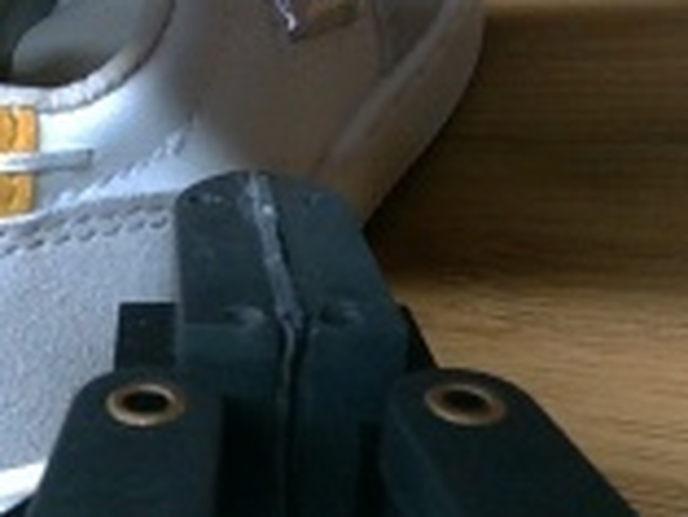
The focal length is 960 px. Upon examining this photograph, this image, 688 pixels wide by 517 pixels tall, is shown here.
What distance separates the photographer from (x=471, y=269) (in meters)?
0.15

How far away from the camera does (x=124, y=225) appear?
4.15 inches

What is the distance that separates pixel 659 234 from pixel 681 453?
0.119 feet

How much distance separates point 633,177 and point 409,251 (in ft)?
0.12

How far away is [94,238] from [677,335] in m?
0.08

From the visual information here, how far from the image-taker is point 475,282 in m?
0.14

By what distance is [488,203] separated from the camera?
15.5 cm

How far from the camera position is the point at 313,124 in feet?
0.42

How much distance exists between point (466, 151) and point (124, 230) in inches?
2.99

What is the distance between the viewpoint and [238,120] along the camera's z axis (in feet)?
0.38

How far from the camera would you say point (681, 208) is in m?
0.15

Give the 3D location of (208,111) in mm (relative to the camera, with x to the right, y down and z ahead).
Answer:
(-16, -17, 111)

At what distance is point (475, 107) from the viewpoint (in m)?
0.17

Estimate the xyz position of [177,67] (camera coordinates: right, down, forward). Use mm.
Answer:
(-19, -22, 107)

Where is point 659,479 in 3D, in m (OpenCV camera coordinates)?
(0.035, 0.025, 0.119)

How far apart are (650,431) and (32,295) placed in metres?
0.07

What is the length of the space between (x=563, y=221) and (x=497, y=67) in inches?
1.63

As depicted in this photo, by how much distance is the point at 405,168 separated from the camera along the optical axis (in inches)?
6.14
